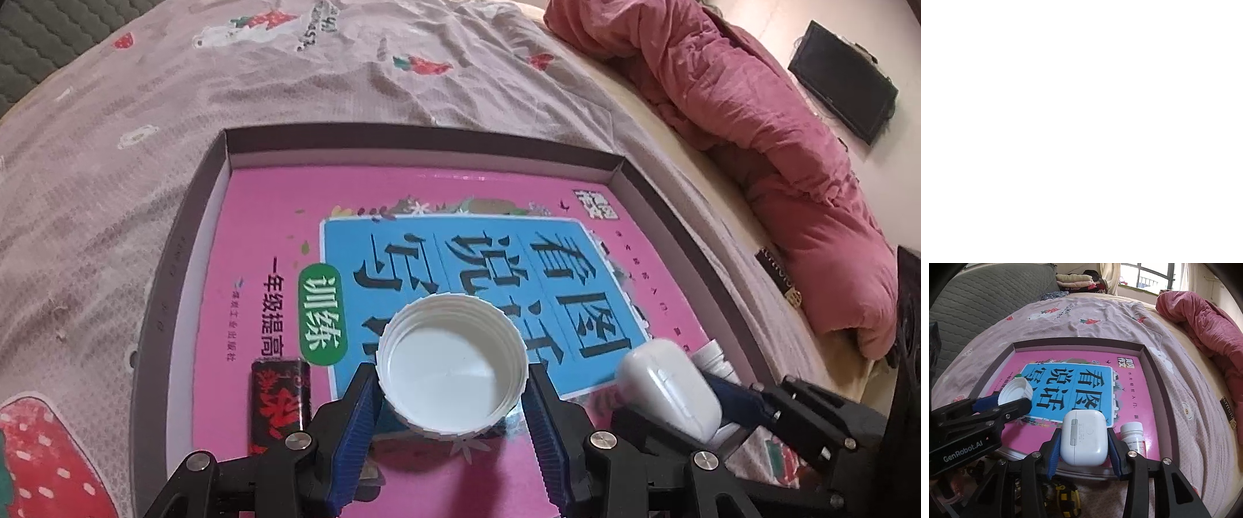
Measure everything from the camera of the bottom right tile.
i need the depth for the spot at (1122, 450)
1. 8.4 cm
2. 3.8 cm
1
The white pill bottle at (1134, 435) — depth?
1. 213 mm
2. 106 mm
2
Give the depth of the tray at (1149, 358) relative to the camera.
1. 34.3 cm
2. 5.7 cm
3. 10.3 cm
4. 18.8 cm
4
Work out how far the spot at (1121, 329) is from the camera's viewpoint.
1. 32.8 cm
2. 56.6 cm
1
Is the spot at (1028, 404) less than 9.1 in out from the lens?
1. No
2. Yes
2
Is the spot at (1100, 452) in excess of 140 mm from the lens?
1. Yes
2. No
2
